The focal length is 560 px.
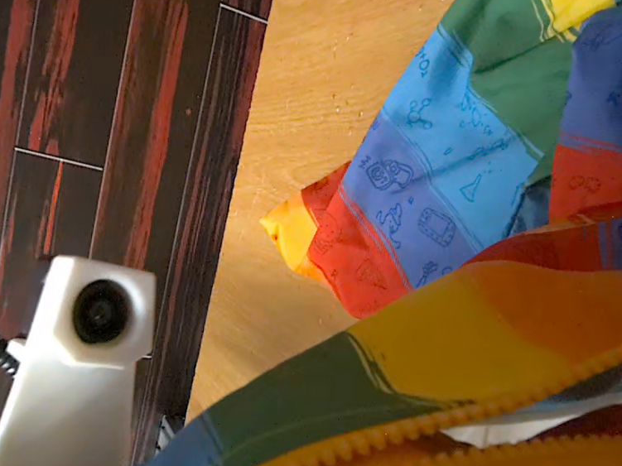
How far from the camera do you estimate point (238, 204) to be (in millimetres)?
677

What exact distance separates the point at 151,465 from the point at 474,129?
314mm

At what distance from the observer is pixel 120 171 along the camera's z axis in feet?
2.295

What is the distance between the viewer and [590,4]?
13.13 inches

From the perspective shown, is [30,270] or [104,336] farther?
[30,270]

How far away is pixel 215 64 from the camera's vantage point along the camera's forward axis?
75.3 cm

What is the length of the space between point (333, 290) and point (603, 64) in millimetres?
224

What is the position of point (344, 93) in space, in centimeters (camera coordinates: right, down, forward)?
(2.3, -11.4, 52.4)

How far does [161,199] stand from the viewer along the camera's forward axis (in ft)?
2.407

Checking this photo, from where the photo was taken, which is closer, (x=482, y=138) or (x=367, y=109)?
(x=482, y=138)

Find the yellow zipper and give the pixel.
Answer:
[451,463]

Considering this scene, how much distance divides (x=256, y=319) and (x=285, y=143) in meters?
0.177

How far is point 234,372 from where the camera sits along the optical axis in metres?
0.601

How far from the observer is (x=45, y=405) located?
15.5 cm

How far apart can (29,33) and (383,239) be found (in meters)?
0.494

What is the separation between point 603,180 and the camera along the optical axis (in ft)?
0.901

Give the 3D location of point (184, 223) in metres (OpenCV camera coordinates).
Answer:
(-0.178, -0.011, 0.754)

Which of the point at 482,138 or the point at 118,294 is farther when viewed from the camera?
the point at 482,138
